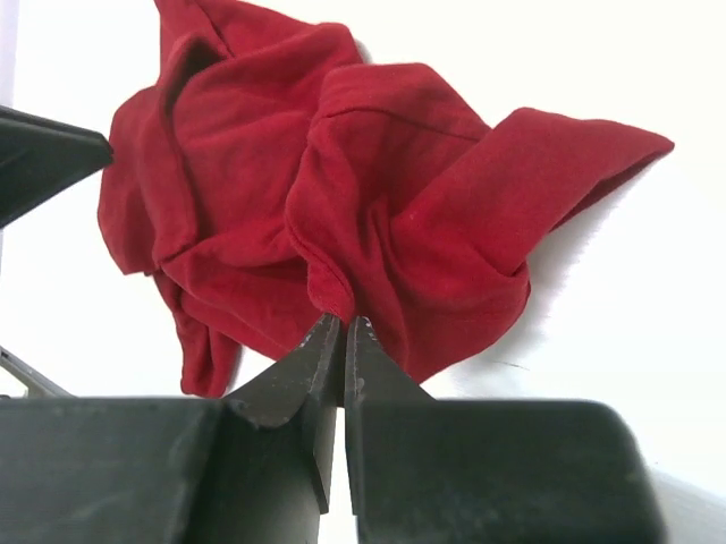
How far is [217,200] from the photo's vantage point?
258mm

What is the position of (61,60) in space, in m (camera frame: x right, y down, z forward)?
(-0.378, -0.274, 0.550)

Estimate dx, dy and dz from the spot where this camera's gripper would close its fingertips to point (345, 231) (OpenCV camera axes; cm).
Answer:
(0.0, -3.4, 1.4)

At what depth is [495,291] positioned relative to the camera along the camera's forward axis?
0.589ft

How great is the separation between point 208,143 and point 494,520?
263mm

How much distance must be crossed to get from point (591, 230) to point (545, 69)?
3.15 inches

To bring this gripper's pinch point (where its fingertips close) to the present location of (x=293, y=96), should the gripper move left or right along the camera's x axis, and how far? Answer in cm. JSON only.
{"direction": "left", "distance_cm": 3.5}

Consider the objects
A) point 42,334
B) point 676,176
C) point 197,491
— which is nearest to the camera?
point 197,491

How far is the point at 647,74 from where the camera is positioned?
183mm

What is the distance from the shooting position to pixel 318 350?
0.361 feet

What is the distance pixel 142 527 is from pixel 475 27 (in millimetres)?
258

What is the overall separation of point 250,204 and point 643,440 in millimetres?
222

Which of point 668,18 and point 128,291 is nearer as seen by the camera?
point 668,18

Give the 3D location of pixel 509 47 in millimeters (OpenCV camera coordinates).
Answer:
(72, -115, 217)

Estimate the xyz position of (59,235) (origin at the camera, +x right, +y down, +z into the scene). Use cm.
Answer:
(-37.4, -5.4, 54.2)

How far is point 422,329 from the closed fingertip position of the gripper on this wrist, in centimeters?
4.7

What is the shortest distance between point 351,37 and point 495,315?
0.613 feet

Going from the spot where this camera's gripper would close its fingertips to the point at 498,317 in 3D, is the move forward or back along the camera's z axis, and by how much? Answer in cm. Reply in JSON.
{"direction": "forward", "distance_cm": 3.9}

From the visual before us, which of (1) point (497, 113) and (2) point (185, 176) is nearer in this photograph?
(1) point (497, 113)

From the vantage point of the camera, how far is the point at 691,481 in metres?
0.170

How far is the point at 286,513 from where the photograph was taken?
67 mm

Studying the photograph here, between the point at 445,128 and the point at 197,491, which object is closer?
the point at 197,491

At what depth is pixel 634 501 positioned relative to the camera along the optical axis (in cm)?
3.0

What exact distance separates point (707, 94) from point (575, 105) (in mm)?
47

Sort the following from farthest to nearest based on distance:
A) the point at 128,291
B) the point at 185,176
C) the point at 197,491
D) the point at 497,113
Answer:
the point at 128,291, the point at 185,176, the point at 497,113, the point at 197,491

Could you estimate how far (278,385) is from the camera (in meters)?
0.087

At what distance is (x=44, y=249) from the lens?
56.8 centimetres
